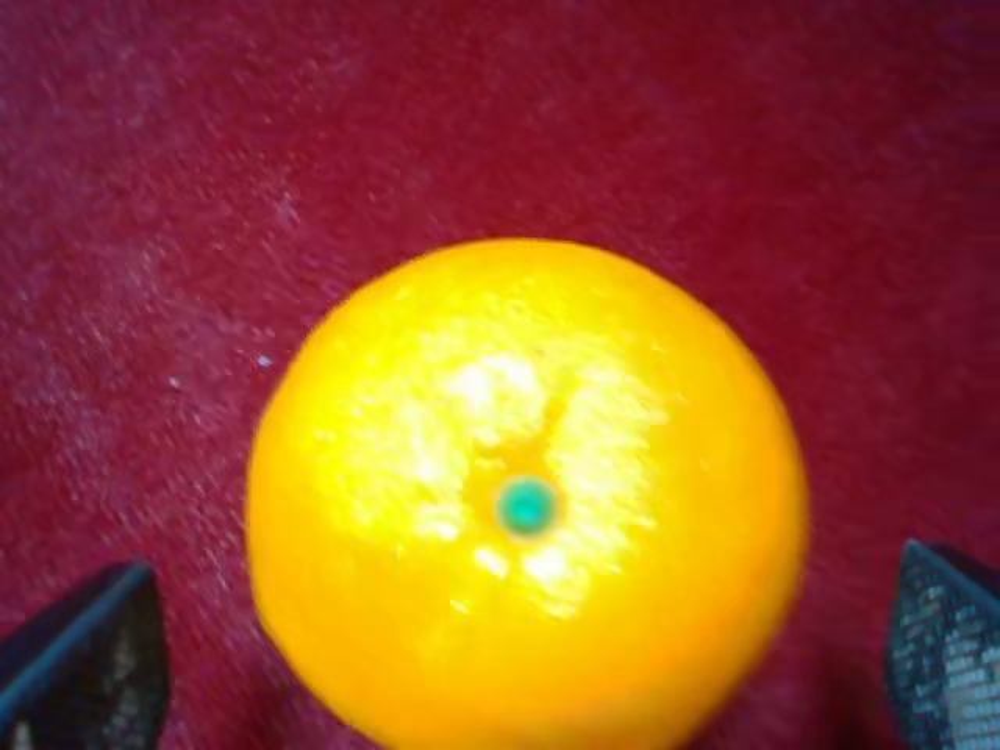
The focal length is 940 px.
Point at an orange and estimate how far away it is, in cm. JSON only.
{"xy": [525, 511], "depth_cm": 10.1}
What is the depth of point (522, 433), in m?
0.103
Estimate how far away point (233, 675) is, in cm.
16.5
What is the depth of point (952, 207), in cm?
18.3
